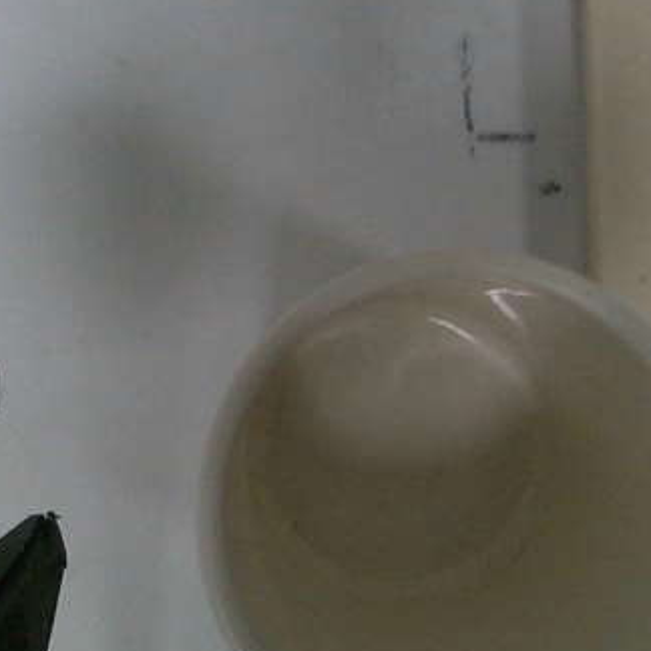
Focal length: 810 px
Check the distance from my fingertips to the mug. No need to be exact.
0.12 metres
